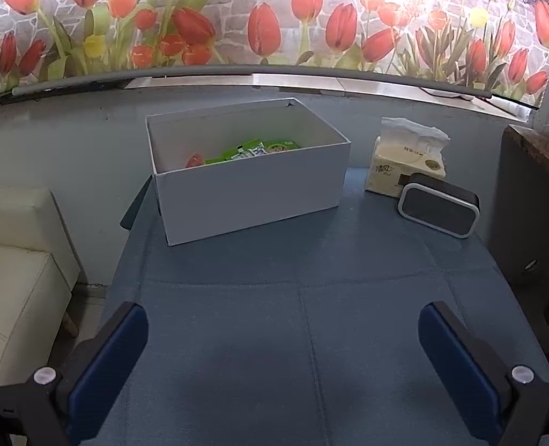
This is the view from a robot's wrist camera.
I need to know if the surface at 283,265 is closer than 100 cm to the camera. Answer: yes
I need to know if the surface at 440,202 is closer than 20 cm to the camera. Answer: no
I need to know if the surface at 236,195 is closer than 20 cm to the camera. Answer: no
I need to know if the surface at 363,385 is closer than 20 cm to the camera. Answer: no
